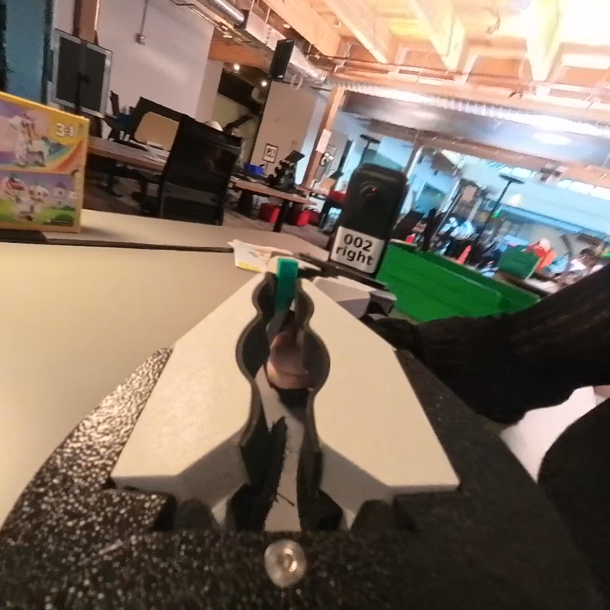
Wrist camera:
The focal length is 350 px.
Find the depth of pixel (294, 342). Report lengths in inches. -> I'd estimate 10.1 inches.
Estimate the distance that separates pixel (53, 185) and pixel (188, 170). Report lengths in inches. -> It comes to 74.7 inches.
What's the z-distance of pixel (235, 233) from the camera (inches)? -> Roughly 31.4 inches.
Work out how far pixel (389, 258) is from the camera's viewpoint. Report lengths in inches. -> Somewhere near 26.8 inches.
